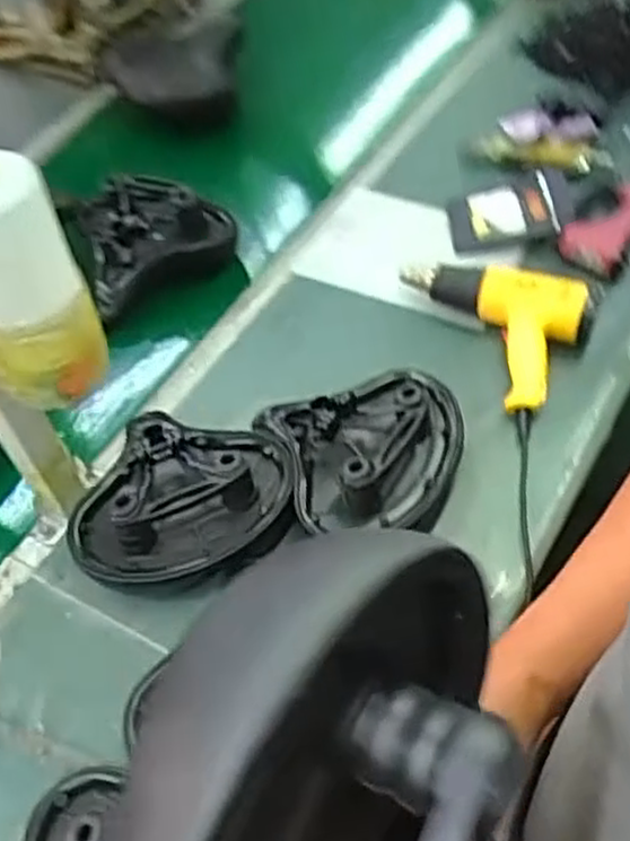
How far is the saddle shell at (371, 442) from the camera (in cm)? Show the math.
Opposite edges: (253, 427), (464, 427)
Actual size ≈ 24.1 cm
Size in the image = 464 − 253 = 211 px
Focal length ≈ 870 px
Depth = focal length × actual size ÷ size in the image = 870 × 24.1 ÷ 211 = 99.4 cm
